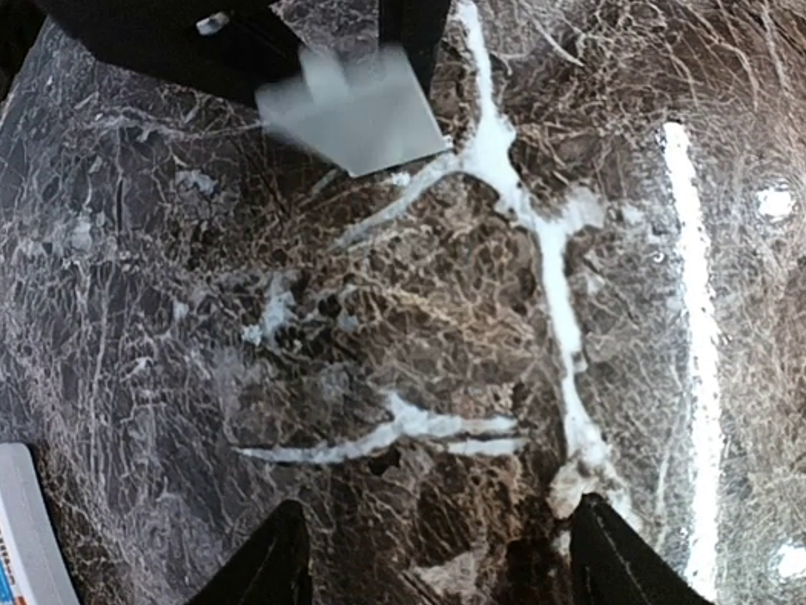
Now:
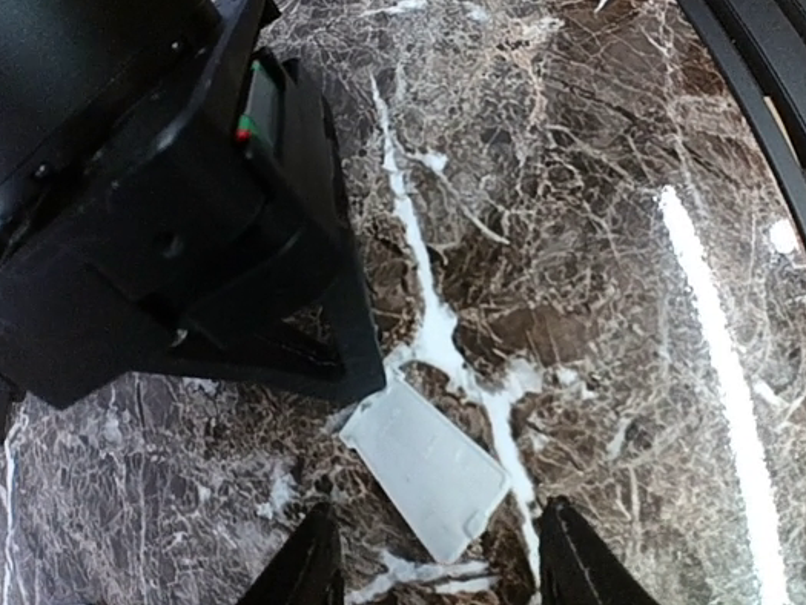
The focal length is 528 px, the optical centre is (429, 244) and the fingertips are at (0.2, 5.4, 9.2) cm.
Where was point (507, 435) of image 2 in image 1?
[559, 270]
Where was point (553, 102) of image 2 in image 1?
out of view
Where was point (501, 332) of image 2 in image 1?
[564, 155]
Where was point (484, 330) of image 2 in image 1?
[546, 150]
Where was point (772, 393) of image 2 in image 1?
out of view
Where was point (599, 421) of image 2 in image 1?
[662, 271]
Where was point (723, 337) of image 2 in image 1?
[795, 210]
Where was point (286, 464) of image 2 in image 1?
[286, 279]
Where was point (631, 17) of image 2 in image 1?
out of view
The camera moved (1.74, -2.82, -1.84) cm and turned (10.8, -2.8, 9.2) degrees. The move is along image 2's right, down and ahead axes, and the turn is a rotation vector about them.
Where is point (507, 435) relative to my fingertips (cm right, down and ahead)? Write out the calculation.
Same point in image 1: (559, 270)
Lens distortion: small
Without the rotation = (559, 270) rotated by (-10.8, 2.8, -9.2) degrees = (601, 348)
Disparity in x = 601 - 507 = 94 px
Pixels from centre = 601 - 429 = 172 px
Depth = (focal length · move right - pixels from centre · move ahead) / disparity = (528 · 1.74 - 172 · (-1.84)) / 94 = (918.72 - (-316.48)) / 94 = 1235.2 / 94 = 13.1 cm
Right of the camera ≈ 2.1 cm
Down from the camera ≈ 5.0 cm
Offset = (right, down, depth) - fingertips = (2.1, 5.0, 13.1) - (0.2, 5.4, 9.2) = (1.9, -0.4, 3.9) cm
Between the fingers? no
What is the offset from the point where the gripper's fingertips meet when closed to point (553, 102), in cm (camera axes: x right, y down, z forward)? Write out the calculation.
Same point in image 1: out of view, so can't triangulate
Depth by eye ≈ 16.5 cm
Right of the camera ≈ 4.1 cm
Down from the camera ≈ -4.7 cm
Offset = (right, down, depth) - fingertips = (4.1, -4.7, 16.5) - (0.2, 5.4, 9.2) = (3.9, -10.1, 7.3) cm
Between the fingers? no
